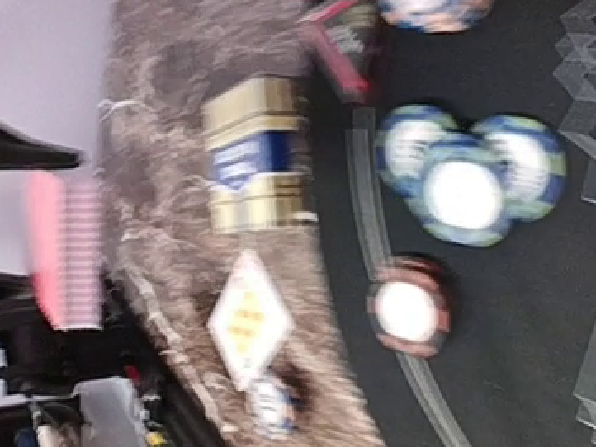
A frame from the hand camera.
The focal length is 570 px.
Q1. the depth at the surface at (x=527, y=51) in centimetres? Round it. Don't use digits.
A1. Twenty centimetres

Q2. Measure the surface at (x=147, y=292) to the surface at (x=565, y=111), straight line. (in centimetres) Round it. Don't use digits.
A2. Forty-four centimetres

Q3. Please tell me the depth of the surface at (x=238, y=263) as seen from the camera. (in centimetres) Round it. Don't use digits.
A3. Thirty-nine centimetres

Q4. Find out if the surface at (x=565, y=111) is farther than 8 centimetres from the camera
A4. Yes

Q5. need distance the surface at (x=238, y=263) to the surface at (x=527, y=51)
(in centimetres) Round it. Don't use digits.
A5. Twenty-five centimetres

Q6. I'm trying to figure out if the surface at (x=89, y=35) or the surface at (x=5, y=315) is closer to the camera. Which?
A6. The surface at (x=5, y=315)

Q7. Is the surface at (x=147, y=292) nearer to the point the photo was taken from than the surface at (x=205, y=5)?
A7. No

